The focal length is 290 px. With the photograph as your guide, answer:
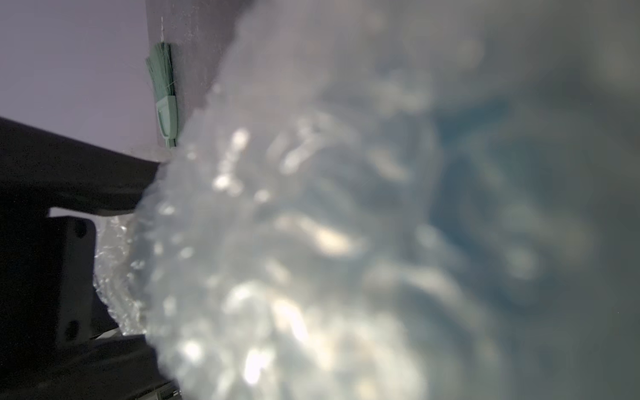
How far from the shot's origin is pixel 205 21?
22.7cm

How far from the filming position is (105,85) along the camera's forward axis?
546mm

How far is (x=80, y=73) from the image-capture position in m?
0.525

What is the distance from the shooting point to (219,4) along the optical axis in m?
0.198

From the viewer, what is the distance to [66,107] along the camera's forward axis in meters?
0.532

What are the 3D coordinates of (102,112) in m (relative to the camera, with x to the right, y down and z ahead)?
(-0.391, -0.151, 0.557)

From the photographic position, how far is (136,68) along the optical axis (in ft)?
1.823

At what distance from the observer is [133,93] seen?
1.858ft

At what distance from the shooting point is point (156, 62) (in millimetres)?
385

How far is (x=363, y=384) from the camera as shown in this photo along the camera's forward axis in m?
0.061

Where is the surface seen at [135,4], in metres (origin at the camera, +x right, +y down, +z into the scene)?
(-0.320, -0.320, 0.520)
